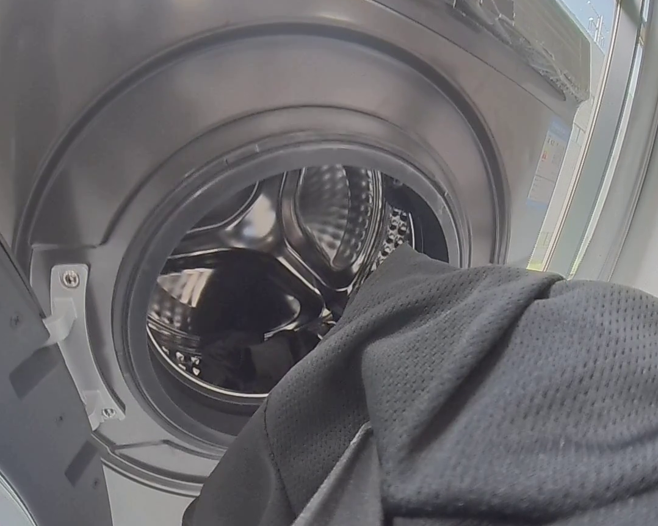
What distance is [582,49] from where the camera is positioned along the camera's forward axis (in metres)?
0.247

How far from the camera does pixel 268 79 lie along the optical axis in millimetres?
177

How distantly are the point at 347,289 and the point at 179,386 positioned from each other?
15.80 inches

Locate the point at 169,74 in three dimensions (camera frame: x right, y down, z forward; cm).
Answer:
(-9.1, -10.1, 15.4)

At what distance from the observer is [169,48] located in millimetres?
142

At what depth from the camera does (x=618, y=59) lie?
3.799 ft

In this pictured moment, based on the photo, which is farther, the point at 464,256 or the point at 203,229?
the point at 203,229

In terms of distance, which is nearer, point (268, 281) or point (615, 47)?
point (268, 281)

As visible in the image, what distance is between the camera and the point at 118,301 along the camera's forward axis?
0.192 metres

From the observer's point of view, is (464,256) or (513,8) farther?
(464,256)

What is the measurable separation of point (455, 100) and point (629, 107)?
214.2 cm

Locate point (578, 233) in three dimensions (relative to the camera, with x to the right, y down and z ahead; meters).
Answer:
(1.536, -0.186, 1.576)

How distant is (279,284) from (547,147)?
47.4cm

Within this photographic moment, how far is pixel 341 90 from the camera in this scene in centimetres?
19.7

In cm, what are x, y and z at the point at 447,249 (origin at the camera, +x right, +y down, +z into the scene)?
(11.5, -1.3, 29.5)

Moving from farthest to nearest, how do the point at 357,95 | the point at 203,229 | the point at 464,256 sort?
the point at 203,229 > the point at 464,256 > the point at 357,95

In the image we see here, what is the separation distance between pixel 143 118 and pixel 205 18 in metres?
0.062

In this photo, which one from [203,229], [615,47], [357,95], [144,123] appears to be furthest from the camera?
[615,47]

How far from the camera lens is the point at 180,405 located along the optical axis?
0.845 ft

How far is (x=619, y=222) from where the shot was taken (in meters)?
1.468

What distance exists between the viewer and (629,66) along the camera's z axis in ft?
3.758

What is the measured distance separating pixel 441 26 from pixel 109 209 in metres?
0.248

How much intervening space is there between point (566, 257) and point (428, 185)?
1988 mm
